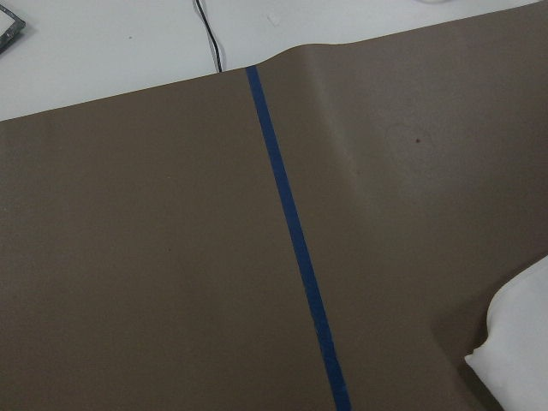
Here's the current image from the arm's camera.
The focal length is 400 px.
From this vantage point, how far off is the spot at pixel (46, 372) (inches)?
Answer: 11 in.
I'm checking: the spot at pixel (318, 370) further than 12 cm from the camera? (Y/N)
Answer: Y.
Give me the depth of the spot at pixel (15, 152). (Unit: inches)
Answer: 14 in.
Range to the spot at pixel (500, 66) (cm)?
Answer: 36 cm.
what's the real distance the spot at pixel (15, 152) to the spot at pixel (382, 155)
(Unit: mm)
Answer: 320 mm.
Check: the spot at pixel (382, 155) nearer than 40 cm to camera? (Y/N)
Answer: Y.
